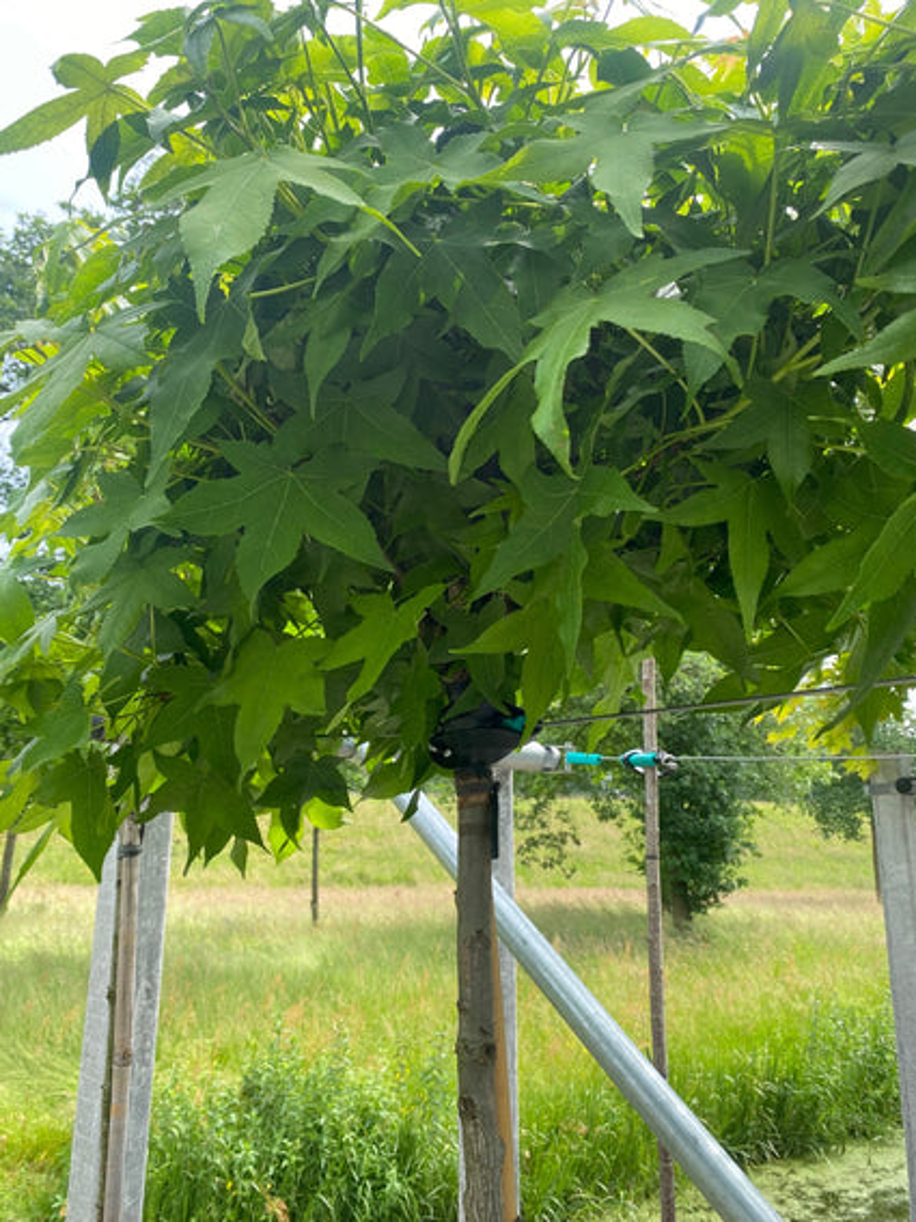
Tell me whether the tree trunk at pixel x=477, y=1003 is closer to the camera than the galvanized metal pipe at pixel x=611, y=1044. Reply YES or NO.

YES

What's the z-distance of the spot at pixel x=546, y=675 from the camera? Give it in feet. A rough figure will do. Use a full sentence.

The spot at pixel x=546, y=675 appears at a camera distance of 8 ft.

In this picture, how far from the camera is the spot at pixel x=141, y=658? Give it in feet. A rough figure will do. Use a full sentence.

The range from the camera to the spot at pixel x=141, y=658 is 8 ft.

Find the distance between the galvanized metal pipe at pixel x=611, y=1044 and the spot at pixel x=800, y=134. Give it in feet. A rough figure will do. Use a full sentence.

The segment joining the galvanized metal pipe at pixel x=611, y=1044 and the spot at pixel x=800, y=134 has a length of 6 ft.

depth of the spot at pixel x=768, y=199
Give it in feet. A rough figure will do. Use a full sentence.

The camera is separated from the spot at pixel x=768, y=199 by 7 ft.

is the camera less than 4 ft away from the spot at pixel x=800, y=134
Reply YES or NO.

NO

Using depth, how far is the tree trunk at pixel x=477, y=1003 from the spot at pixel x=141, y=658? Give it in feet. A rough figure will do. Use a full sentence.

The vector from the tree trunk at pixel x=477, y=1003 to the spot at pixel x=141, y=658 has a length of 3 ft.

